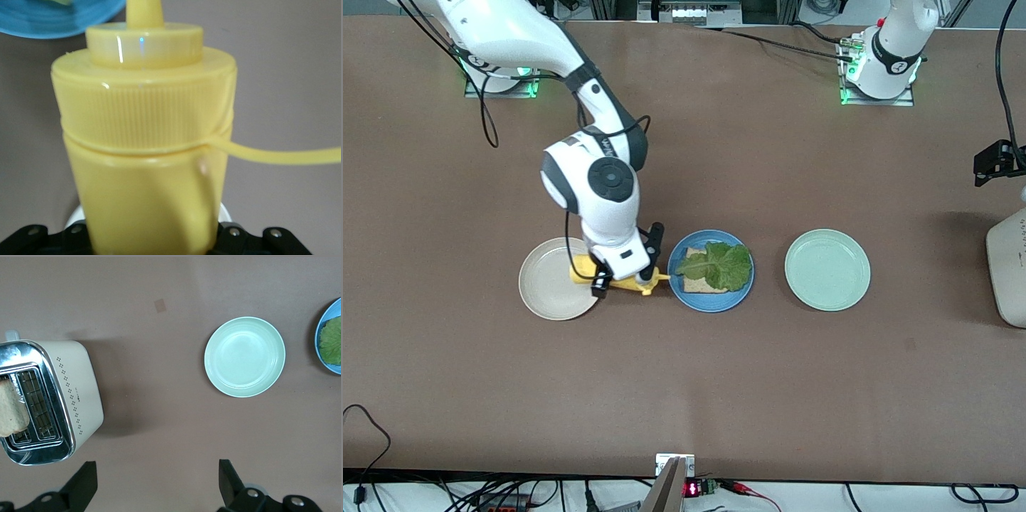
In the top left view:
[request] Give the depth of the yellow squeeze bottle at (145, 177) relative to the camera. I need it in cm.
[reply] Around 7.4 centimetres.
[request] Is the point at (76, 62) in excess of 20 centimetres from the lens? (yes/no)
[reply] No.
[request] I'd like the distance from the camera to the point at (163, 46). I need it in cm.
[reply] Around 6.9 centimetres.
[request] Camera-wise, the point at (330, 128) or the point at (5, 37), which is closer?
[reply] The point at (5, 37).
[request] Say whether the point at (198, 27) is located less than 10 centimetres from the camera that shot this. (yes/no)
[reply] No.
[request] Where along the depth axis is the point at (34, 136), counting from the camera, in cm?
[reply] Around 24.4 centimetres.
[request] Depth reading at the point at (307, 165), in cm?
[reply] Around 31.0 centimetres.
